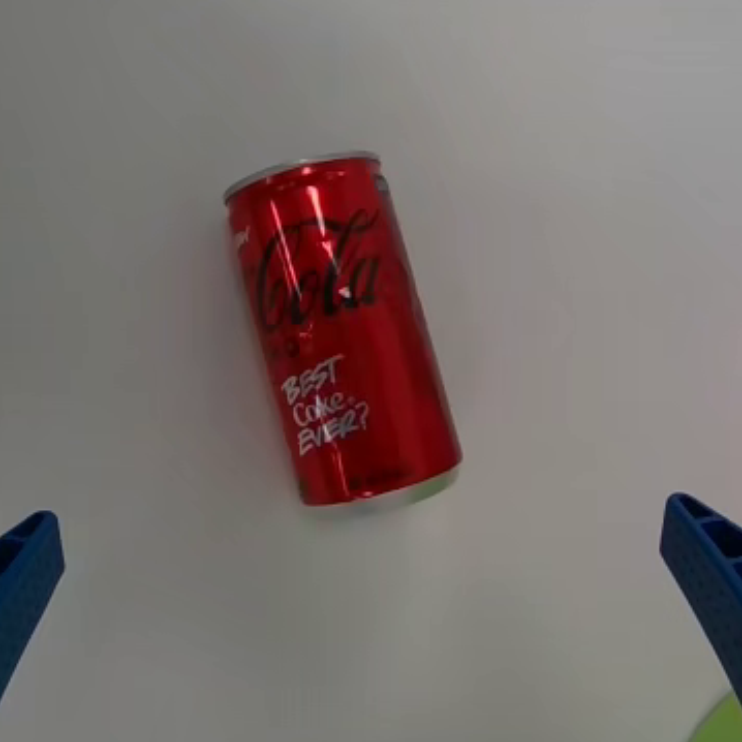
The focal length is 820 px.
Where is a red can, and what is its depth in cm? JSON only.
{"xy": [356, 385], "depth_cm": 22.9}
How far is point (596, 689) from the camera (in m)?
0.30
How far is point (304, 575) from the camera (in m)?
0.27
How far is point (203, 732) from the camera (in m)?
0.25
